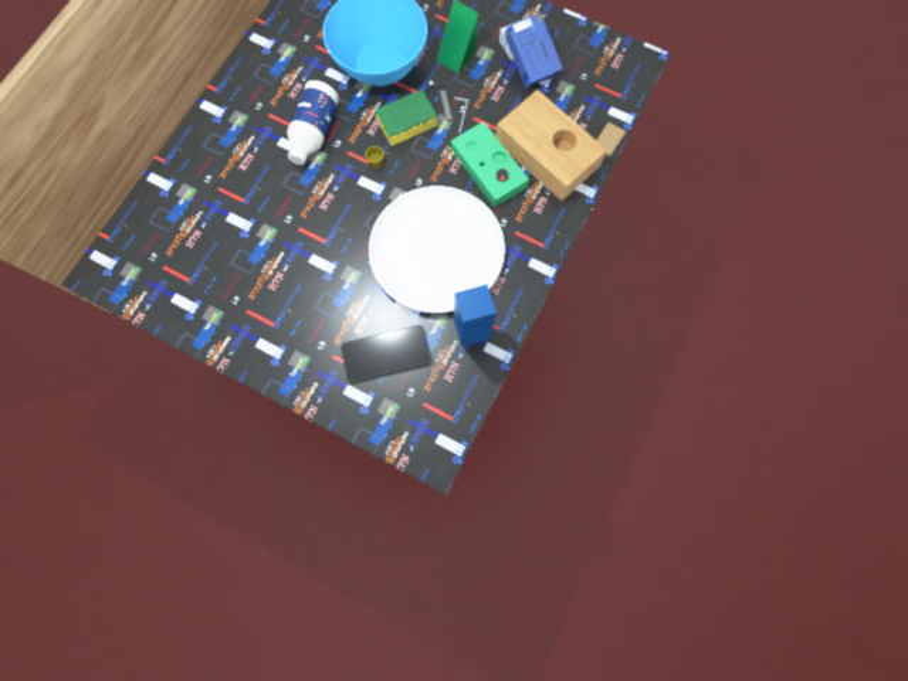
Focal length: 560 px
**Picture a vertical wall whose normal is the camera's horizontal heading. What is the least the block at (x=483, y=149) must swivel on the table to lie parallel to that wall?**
56°.

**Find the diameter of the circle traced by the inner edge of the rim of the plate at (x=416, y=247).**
22.6 cm.

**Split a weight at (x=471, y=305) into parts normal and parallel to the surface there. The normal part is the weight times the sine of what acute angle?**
90°.

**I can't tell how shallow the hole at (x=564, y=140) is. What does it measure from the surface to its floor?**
3.1 cm.

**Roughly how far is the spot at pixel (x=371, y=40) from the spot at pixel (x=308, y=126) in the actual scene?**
25.0 cm.

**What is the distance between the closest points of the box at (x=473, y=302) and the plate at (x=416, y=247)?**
1.3 cm.

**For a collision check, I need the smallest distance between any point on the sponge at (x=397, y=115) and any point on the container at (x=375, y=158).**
2.4 cm.

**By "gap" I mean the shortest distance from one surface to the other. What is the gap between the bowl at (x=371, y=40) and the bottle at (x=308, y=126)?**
3.8 cm.

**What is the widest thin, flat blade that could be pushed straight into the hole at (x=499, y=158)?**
2.8 cm.

